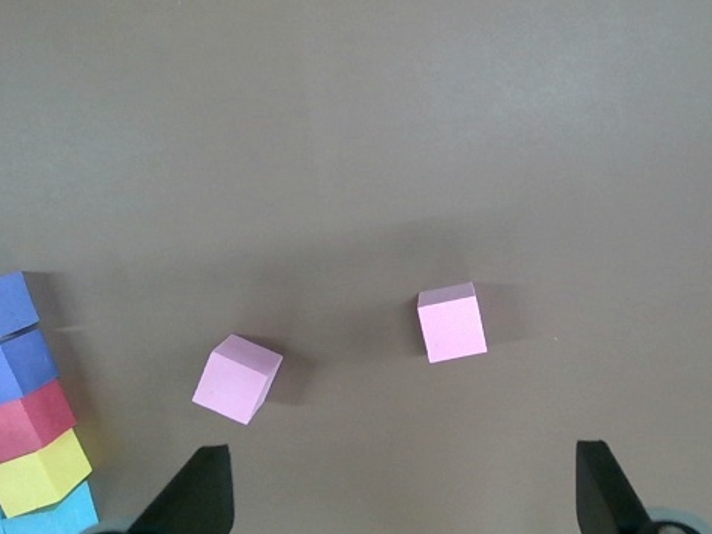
To fit around the purple block near (239, 369), the fingers should spread 68mm.
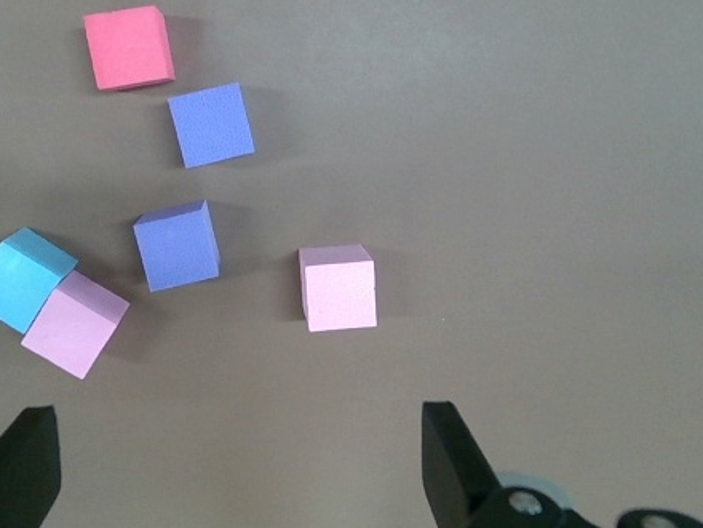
To fit around the pink cube near (336, 274), the fingers should spread 63mm.
